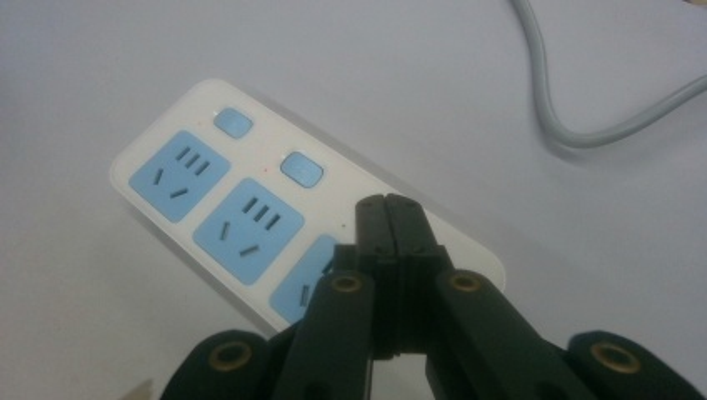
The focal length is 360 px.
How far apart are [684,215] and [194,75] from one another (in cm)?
26.7

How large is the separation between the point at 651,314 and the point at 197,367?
0.591 feet

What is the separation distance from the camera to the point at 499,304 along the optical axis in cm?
6.6

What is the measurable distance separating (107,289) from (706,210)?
282mm

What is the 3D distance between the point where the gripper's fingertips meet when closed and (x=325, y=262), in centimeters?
3.6

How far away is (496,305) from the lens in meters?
0.065

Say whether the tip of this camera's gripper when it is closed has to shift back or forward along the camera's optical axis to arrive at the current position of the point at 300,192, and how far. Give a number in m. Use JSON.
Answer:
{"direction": "forward", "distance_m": 0.037}

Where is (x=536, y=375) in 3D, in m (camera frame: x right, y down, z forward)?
(0.025, 0.024, 0.049)

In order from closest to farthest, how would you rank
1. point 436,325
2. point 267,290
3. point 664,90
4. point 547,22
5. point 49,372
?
point 436,325
point 267,290
point 49,372
point 664,90
point 547,22

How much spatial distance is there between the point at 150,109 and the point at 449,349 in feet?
0.695

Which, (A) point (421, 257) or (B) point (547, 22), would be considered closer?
(A) point (421, 257)

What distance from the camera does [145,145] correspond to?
16.4 centimetres

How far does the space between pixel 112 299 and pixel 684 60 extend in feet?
1.059

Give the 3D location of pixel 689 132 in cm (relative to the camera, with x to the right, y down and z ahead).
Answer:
(17.2, -3.4, 18.4)

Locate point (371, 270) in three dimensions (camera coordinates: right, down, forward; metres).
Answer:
(0.004, 0.016, 0.081)

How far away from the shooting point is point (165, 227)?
0.147 meters

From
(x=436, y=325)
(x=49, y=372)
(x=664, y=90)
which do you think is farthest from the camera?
(x=664, y=90)

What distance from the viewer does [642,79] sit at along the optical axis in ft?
0.649

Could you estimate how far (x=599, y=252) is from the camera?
163mm

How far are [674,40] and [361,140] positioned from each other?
0.625 feet

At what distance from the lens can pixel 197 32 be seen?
0.230 meters

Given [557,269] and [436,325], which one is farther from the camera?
[557,269]

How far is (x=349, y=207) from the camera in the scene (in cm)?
14.6

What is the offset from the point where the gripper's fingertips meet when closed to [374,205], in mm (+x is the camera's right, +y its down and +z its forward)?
(-2, -5, 3)

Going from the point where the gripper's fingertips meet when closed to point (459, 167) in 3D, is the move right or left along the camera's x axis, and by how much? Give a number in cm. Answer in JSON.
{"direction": "right", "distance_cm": 4.5}

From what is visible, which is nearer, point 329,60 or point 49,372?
point 49,372

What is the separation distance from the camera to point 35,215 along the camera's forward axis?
186mm
